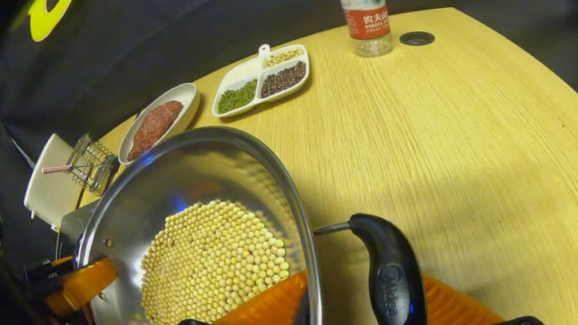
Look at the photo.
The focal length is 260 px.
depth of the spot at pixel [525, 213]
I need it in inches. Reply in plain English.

The camera sees the spot at pixel [525, 213] at a depth of 4.9 in.

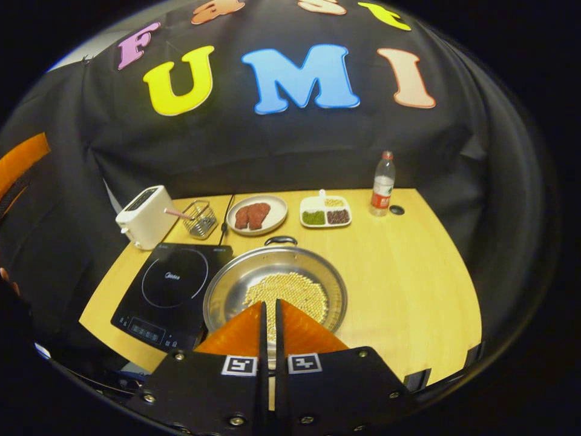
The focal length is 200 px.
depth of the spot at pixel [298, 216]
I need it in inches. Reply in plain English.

The camera sees the spot at pixel [298, 216] at a depth of 25.4 in.

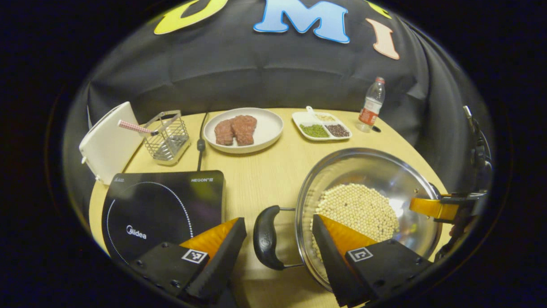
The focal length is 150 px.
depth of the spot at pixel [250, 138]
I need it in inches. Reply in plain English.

The camera sees the spot at pixel [250, 138] at a depth of 13.7 in.

